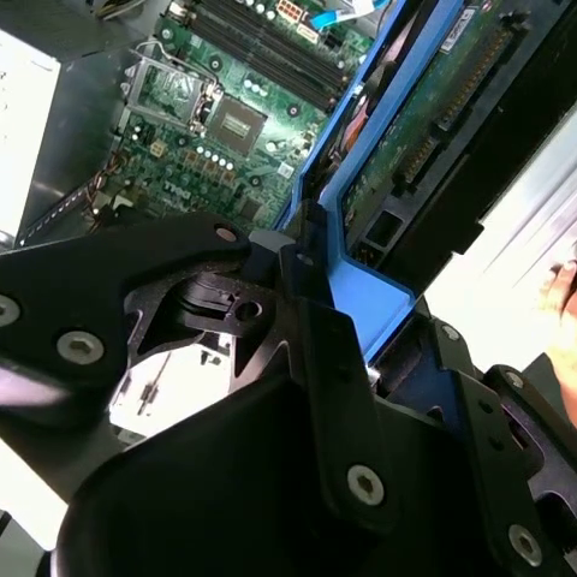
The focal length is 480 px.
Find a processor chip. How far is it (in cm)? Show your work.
Position in the image: (236, 125)
Endpoints: (216, 114), (258, 137)
Apparent size = √((258 − 216)² + (137 − 114)²) = 48 px
Physical size ≈ 4.1 cm
Distance from the camera = focal length × physical size ÷ apparent size = 480 × 4.1 ÷ 48 = 41.0 cm
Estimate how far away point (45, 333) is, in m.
0.07
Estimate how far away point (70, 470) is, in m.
0.06
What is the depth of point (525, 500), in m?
0.08
